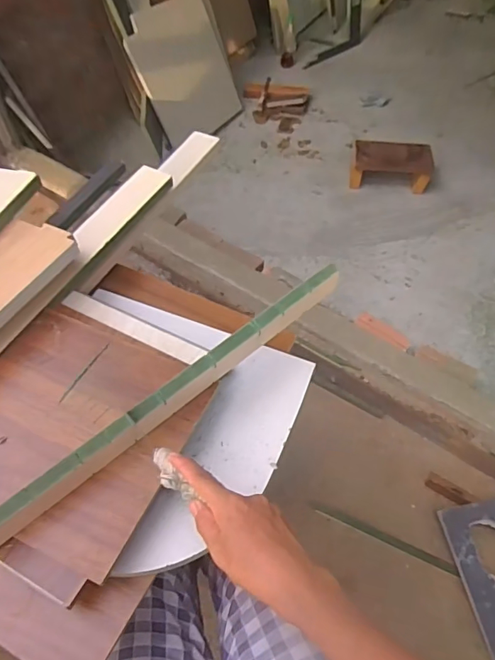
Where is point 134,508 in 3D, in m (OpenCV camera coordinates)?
(-0.109, 0.173, 0.438)

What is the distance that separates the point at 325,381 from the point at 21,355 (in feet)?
2.894

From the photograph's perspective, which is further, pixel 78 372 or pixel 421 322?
pixel 421 322

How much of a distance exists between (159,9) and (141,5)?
0.095 meters

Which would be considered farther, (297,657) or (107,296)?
(107,296)

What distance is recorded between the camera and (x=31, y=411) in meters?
0.504

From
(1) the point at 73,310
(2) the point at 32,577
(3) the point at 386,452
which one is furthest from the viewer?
(3) the point at 386,452

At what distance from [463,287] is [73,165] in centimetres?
159.9

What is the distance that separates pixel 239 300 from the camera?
148.1 cm

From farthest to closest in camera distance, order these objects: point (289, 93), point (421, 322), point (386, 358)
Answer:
1. point (289, 93)
2. point (421, 322)
3. point (386, 358)

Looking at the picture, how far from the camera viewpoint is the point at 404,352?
137.9 centimetres

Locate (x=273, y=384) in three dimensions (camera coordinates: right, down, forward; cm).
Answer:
(3.1, 6.8, 55.9)

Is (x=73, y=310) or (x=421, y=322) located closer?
(x=73, y=310)

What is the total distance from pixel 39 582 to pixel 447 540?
0.897 metres

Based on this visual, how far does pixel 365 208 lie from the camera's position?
2010 mm

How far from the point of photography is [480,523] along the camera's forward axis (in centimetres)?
100.7

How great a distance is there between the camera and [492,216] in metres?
1.981

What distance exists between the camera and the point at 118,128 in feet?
6.983

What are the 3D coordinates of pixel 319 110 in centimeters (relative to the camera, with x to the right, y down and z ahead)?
(33.4, -100.7, 243.1)

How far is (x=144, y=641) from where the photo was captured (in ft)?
1.594

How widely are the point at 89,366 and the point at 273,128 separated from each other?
2.032 m

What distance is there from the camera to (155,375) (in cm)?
54.3

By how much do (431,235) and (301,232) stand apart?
0.495 meters
